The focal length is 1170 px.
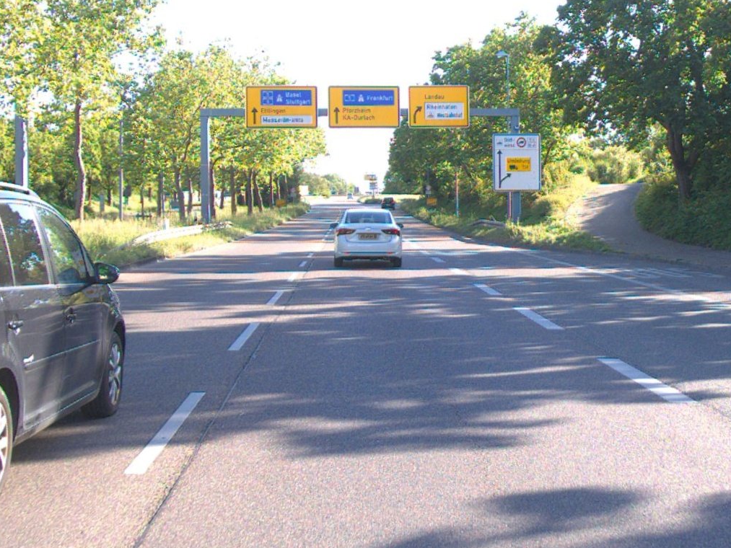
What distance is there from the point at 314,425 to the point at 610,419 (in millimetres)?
2098

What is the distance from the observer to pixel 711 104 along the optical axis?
1443 inches

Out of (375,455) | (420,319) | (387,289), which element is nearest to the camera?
(375,455)

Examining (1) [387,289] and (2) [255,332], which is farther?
(1) [387,289]

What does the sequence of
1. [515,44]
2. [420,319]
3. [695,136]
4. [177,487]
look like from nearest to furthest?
1. [177,487]
2. [420,319]
3. [695,136]
4. [515,44]

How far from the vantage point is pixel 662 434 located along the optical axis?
7782mm

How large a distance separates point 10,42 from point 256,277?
14.1 meters

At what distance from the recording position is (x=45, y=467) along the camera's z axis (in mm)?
6939

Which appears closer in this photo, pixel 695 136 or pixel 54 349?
pixel 54 349

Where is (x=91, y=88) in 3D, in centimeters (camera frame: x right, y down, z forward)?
(-928, -606, 4075)

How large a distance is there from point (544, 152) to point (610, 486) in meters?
59.9

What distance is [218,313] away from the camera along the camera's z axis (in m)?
16.4

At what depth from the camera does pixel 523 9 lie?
61.8 m

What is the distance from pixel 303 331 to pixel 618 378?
506 centimetres

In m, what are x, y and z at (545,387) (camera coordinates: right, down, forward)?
(1.51, 0.92, 9.79)

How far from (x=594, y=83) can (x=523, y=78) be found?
1872 centimetres

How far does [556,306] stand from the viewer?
18.0m

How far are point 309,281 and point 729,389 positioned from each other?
14.5 metres

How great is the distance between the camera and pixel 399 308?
1750 centimetres

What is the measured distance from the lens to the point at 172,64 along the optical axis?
6526 cm

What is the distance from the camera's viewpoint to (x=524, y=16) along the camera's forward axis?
2465 inches

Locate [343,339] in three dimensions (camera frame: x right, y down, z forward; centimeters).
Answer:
(-23, 70, 1345)

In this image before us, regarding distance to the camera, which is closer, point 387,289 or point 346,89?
point 387,289
